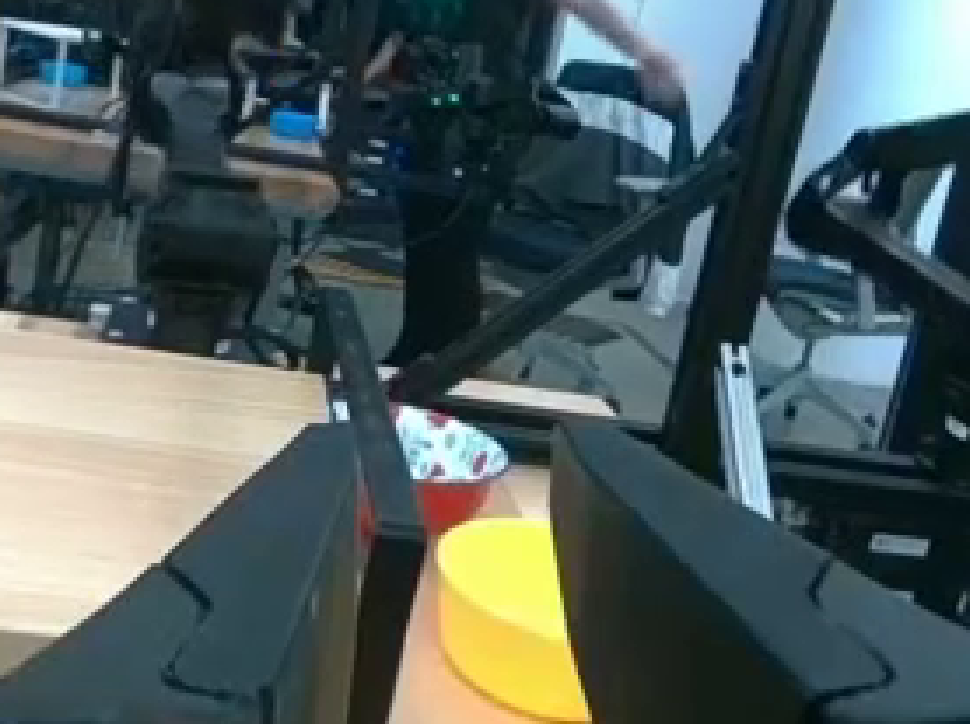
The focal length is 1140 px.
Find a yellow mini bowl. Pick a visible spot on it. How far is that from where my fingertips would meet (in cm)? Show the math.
Where the fingertips would meet: pixel (466, 479), depth ~ 11.0 cm
Yellow mini bowl: pixel (506, 638), depth ~ 48.1 cm
Forward = object depth - fingertip depth = 48.1 - 11.0 = 37.1 cm
Right of the fingertips ~ 5.1 cm
Down from the fingertips ~ 13.3 cm
Distance = sqrt(forward**2 + right**2 + down**2) = sqrt(37.1**2 + 5.1**2 + 13.3**2) = 39.7 cm
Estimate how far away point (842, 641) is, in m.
0.064
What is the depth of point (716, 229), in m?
0.779
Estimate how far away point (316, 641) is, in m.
0.074
